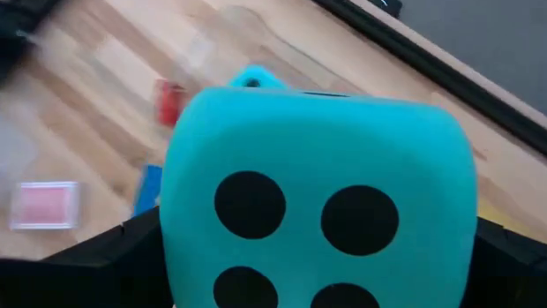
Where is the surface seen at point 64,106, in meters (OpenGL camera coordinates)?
(-0.325, 0.074, -0.446)

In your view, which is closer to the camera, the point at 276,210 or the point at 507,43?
the point at 276,210

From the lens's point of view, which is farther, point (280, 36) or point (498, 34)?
point (498, 34)

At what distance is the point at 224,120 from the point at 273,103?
0.039 ft

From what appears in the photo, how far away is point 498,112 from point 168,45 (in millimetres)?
467

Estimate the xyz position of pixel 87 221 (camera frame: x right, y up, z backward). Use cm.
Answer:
(-27.0, -9.9, -41.7)

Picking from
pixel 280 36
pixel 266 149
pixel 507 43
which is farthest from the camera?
pixel 507 43

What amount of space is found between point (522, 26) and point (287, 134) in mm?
1573

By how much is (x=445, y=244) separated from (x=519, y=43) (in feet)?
4.976

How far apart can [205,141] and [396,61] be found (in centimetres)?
39.5

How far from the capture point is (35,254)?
419 mm

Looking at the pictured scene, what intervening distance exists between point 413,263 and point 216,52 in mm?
419

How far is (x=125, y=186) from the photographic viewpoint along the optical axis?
417 mm

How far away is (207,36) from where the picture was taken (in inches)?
17.03

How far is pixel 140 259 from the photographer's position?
0.221ft

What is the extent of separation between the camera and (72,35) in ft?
1.513

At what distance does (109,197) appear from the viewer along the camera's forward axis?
16.45 inches

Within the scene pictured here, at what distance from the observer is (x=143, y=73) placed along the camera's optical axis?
0.438m

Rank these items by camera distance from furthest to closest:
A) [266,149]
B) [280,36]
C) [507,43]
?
[507,43]
[280,36]
[266,149]

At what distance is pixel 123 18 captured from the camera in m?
0.454

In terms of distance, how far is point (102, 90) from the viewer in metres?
0.442

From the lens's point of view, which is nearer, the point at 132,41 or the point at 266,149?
the point at 266,149

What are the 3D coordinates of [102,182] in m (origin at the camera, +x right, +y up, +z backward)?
(-0.251, -0.042, -0.422)
